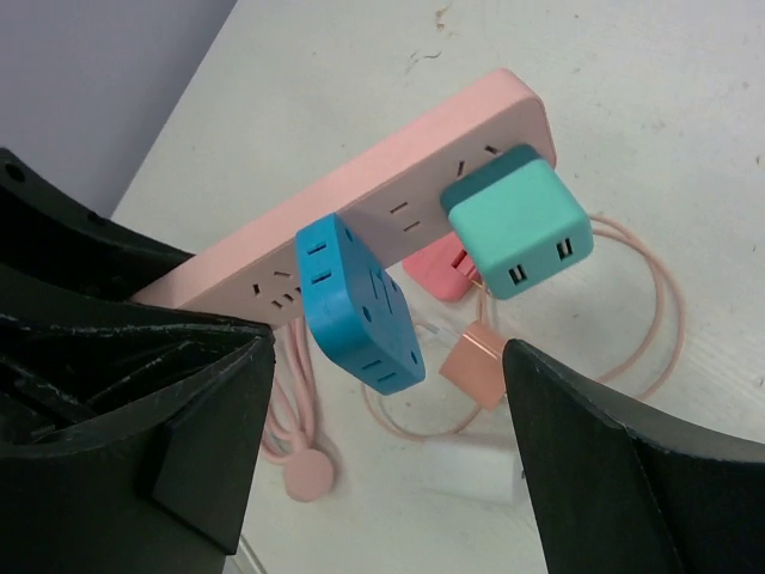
**I'm trying to figure out where the pink disc is compared to the tips of the gripper fingers. Can you give me x, y, z in meters? The axes follow the camera: x right, y up, z backward.**
(-0.065, -0.123, -0.222)

**Give me the position of the teal plug, taking the gripper's closed fingertip point as the reference, in meters along the camera axes (x right, y up, z backward).**
(0.044, 0.044, -0.009)

**Measured from the gripper fingertips, where does the white adapter sit? Use meters and the camera axes x right, y up, z backward, and give x, y, z.**
(0.044, -0.080, -0.116)

